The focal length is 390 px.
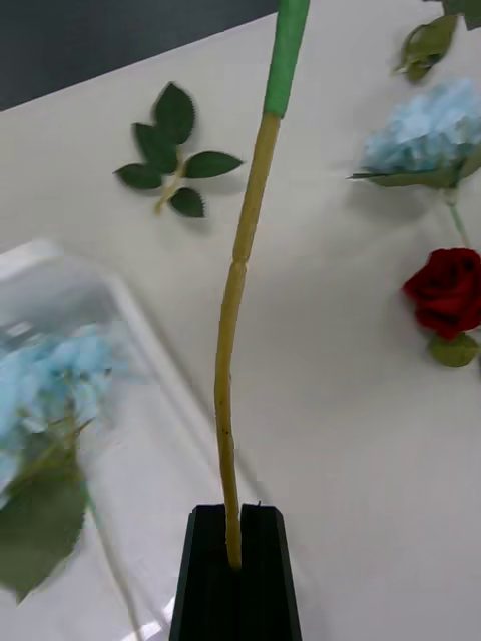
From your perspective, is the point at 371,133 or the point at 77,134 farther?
the point at 371,133

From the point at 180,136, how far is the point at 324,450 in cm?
34.4

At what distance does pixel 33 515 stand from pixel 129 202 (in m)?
0.278

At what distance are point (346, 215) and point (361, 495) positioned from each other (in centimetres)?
29.6

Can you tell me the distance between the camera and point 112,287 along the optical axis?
322 mm

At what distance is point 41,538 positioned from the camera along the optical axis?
29.3 centimetres

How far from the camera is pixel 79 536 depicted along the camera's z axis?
0.321 m

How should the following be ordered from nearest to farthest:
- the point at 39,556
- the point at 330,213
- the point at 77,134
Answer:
the point at 39,556 < the point at 77,134 < the point at 330,213

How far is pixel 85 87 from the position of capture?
37.7 centimetres

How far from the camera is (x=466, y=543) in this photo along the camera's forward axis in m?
0.423

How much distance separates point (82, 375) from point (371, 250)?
32.2cm

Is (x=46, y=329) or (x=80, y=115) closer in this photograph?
(x=46, y=329)

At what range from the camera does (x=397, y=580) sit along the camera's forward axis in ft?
1.306

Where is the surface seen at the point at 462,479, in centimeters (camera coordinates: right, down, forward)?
(24.8, 17.6, 43.1)

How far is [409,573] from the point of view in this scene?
0.402m

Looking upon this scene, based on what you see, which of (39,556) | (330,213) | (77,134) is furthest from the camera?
(330,213)

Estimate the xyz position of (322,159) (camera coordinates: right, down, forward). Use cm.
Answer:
(9.3, -17.8, 43.2)

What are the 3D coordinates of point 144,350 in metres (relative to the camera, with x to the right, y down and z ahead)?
(-0.078, 0.025, 0.328)

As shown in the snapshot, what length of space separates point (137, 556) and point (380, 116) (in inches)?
20.65

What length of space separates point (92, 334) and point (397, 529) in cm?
36.2

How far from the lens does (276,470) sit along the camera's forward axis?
0.379 meters

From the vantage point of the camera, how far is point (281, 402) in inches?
15.29
